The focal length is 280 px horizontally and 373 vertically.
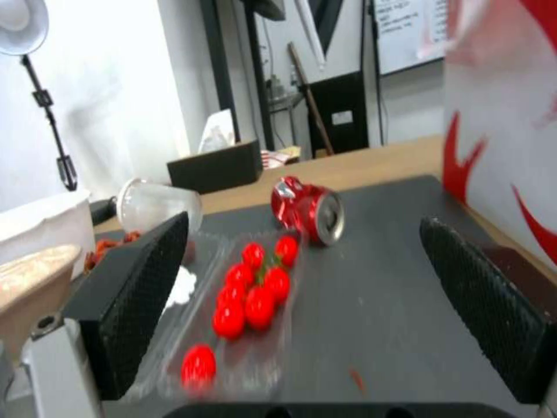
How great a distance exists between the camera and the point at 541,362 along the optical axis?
69 millimetres

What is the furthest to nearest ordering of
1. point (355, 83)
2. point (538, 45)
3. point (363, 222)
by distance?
point (355, 83) > point (363, 222) > point (538, 45)

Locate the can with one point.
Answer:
[307, 209]

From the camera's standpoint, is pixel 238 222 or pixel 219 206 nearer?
pixel 238 222

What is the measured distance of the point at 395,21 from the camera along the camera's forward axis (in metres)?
2.179

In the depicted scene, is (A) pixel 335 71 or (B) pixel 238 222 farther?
(A) pixel 335 71

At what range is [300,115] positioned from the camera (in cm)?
258.5

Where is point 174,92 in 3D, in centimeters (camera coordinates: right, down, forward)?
(-29.3, -24.3, 77.9)

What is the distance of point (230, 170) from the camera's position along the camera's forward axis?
0.711 metres

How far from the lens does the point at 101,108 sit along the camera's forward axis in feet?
2.716

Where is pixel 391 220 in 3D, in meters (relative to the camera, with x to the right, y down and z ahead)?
(0.154, 0.012, 0.392)

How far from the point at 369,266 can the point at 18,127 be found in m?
1.124

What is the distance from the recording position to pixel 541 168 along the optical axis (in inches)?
9.11

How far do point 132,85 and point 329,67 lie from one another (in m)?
2.088

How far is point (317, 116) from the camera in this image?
8.692 feet

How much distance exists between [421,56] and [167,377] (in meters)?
2.530

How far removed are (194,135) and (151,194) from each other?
0.364 m

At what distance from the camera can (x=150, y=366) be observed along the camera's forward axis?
0.239 meters
